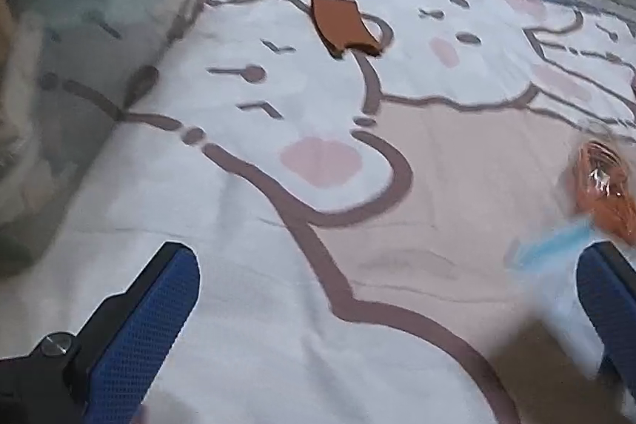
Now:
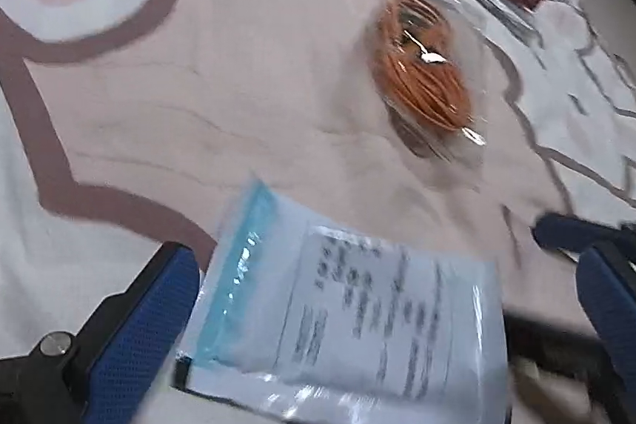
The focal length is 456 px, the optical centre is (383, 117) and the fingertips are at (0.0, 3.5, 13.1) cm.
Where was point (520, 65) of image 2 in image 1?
out of view
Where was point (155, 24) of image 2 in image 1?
[401, 196]
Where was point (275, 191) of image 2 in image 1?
[501, 303]
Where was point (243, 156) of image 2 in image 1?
[475, 281]
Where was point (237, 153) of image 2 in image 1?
[470, 279]
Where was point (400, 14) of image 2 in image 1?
[588, 158]
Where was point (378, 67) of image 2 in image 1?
[573, 205]
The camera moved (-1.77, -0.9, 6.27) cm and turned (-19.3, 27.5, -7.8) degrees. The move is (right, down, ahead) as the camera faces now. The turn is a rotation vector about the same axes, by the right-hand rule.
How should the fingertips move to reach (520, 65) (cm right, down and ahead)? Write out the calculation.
In image 1: out of view, so can't triangulate
Estimated depth ≈ 35.2 cm
Right of the camera ≈ 11.0 cm
Down from the camera ≈ -4.1 cm
Offset = (right, down, depth) - fingertips = (11.0, -4.1, 35.2) - (0.0, 3.5, 13.1) = (11.0, -7.6, 22.1) cm
Between the fingers? no
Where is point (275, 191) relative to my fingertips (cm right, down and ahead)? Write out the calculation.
In image 1: (501, 303)
Lens distortion: too large to triangulate
Estimated depth ≈ 14.2 cm
Right of the camera ≈ -3.5 cm
Down from the camera ≈ 2.4 cm
Offset = (right, down, depth) - fingertips = (-3.5, 2.4, 14.2) - (0.0, 3.5, 13.1) = (-3.5, -1.1, 1.1) cm
Between the fingers? maybe
